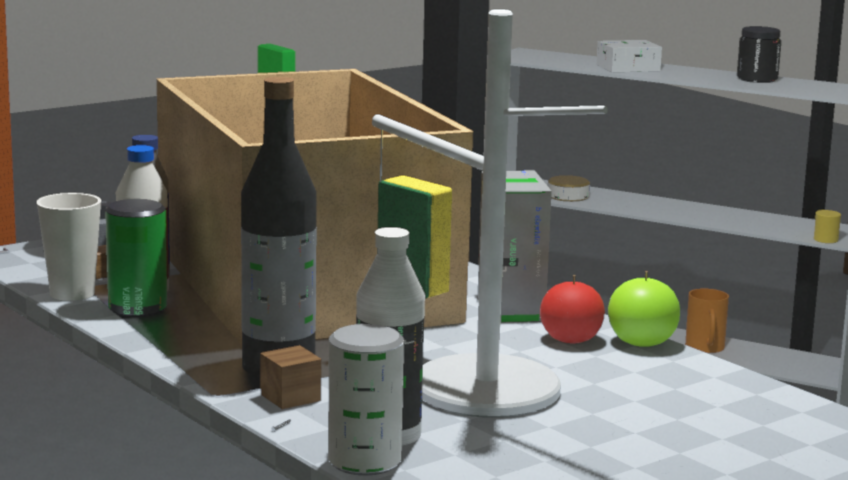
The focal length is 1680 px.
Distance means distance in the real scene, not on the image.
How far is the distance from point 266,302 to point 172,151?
15.89 inches

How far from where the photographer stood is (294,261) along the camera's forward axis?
66.08 inches

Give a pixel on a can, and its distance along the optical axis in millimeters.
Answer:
[136,257], 1855 millimeters

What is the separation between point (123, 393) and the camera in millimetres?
3791

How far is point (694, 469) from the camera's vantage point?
59.85 inches

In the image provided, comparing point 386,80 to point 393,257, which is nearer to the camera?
point 393,257

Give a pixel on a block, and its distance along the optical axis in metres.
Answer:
(291,377), 1.630 metres

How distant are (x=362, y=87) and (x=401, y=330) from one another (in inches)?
25.92

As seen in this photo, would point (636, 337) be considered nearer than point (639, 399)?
No

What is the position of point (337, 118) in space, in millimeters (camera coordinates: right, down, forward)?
(-112, -157, 2165)

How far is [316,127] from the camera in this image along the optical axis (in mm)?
2158

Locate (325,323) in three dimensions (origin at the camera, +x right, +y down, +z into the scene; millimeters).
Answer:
(-107, 91, 1824)

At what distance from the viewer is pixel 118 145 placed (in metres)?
6.113

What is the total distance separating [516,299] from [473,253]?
1343 mm

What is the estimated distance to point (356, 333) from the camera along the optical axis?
1.486m

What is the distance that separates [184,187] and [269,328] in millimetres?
349

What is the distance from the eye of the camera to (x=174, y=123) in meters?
2.002

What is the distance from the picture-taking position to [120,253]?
1.856 meters

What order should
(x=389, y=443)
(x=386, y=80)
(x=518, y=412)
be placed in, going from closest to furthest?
(x=389, y=443) → (x=518, y=412) → (x=386, y=80)
